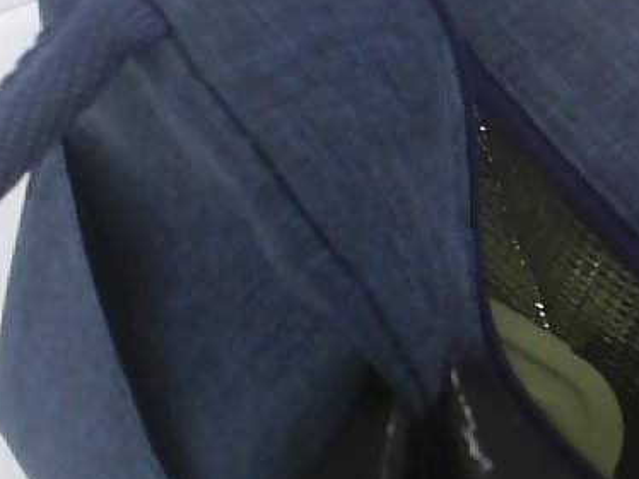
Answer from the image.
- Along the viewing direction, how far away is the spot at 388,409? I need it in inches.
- ~3.5 in
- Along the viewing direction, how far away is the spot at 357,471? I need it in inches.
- ~3.3 in
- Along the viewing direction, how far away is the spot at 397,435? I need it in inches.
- ~3.4 in
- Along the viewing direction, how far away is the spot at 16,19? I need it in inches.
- ~17.2 in
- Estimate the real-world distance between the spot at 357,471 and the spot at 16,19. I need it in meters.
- ~0.405 m
